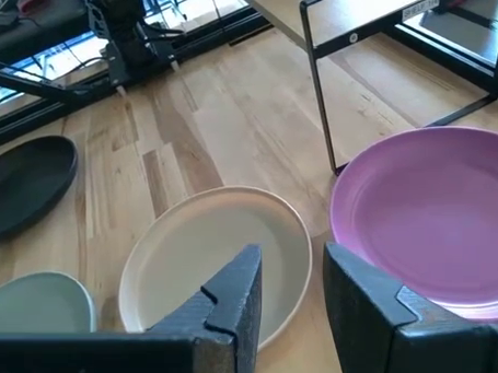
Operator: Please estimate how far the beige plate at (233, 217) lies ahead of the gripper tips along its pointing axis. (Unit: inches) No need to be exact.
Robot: I'd say 10 inches.
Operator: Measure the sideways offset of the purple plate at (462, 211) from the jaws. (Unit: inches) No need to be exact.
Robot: Best guess: 7 inches to the right.
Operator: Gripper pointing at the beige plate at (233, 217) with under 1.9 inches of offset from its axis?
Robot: No.
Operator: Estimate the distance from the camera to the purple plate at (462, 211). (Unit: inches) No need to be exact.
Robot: Roughly 12 inches.
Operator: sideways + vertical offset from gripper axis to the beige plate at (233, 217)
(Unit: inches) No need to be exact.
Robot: Move 1 inch to the left and 4 inches down.
